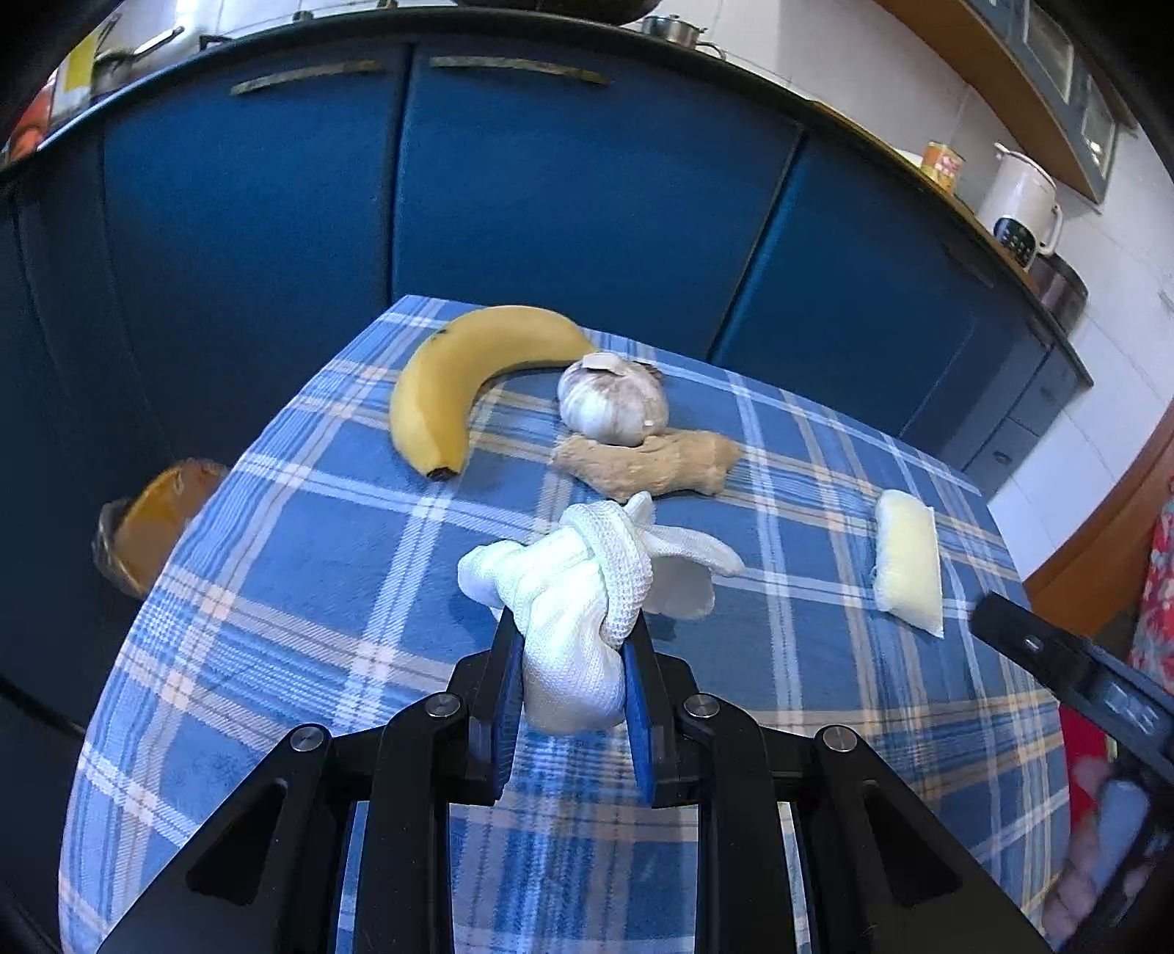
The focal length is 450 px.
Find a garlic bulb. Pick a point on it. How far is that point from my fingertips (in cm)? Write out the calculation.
Where the fingertips would meet: at (575, 619), depth: about 13.1 cm
Garlic bulb: at (613, 396), depth: about 20.4 cm
Ahead = object depth - fingertip depth = 20.4 - 13.1 = 7.3 cm
Right of the fingertips: about 1.7 cm
Down from the fingertips: about -8.3 cm
Distance = sqrt(ahead^2 + right^2 + down^2) = sqrt(7.3^2 + 1.7^2 + (-8.3)^2) = 11.2 cm
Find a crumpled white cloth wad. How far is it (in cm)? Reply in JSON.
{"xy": [579, 609], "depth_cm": 10.0}
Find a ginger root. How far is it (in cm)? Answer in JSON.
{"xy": [650, 461], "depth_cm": 19.5}
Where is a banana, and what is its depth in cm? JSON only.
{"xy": [461, 382], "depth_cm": 19.8}
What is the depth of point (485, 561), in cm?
13.0
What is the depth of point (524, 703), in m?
0.10
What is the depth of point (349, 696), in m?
0.12
